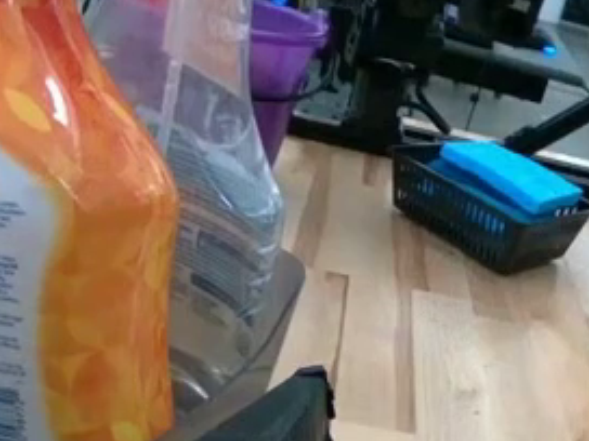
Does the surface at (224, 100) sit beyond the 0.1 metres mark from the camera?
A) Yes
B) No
A) Yes

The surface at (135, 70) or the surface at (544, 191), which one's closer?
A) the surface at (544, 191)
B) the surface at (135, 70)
B) the surface at (135, 70)

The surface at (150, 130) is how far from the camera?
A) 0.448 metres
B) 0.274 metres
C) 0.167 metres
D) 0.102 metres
B) 0.274 metres

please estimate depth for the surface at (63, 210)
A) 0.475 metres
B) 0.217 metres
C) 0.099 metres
B) 0.217 metres

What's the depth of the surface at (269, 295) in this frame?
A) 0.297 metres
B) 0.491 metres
A) 0.297 metres

